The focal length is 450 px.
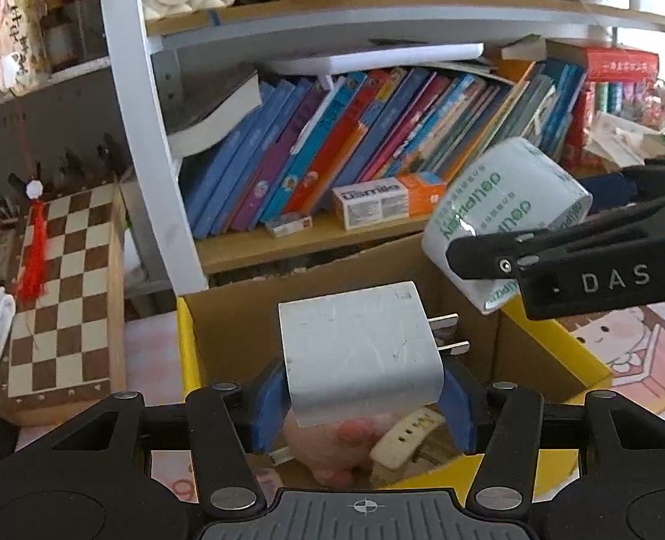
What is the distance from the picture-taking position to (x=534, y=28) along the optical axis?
692 mm

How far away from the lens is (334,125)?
1.853ft

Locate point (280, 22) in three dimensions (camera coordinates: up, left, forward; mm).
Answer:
(315, 71, 515)

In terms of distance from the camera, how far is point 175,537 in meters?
0.052

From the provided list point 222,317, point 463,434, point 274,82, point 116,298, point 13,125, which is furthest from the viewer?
point 13,125

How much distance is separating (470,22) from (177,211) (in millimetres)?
564

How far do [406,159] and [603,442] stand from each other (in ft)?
1.891

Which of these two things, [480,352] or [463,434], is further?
[480,352]

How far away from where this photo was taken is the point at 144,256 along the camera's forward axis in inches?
22.73

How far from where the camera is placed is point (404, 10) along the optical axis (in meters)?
0.533

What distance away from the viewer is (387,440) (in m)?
0.251

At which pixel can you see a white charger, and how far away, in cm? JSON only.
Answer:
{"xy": [359, 354], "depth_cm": 12.9}

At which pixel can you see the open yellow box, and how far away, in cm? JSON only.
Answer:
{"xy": [555, 347], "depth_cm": 27.0}

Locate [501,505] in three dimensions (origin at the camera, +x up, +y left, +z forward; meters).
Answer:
(-0.035, -0.024, 0.057)

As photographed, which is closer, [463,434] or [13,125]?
[463,434]

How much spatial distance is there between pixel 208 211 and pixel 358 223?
19.7 centimetres

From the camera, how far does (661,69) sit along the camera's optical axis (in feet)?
2.181

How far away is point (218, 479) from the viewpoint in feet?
0.219

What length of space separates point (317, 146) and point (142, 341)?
32.5cm
